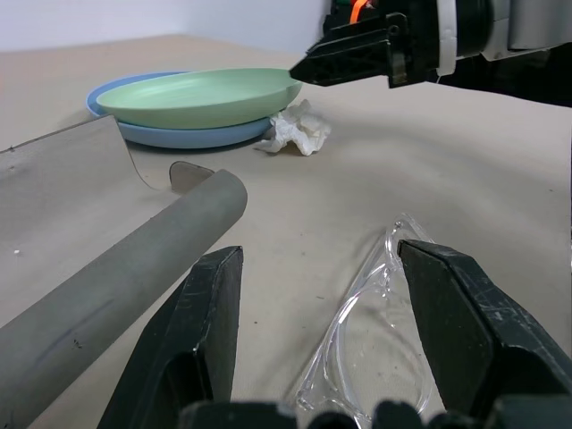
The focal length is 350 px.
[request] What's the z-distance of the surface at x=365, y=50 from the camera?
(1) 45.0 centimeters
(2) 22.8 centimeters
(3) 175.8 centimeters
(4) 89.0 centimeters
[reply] 2
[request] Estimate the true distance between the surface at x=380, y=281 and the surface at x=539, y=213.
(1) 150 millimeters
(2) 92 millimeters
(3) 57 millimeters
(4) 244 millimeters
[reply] 1
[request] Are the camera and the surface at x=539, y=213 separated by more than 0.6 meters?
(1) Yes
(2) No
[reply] 2
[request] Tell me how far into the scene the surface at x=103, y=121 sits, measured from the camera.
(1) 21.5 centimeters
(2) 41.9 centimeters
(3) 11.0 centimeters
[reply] 1
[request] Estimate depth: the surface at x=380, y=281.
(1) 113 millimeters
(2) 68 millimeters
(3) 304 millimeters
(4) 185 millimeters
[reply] 4
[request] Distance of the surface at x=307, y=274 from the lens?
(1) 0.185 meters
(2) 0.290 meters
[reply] 1
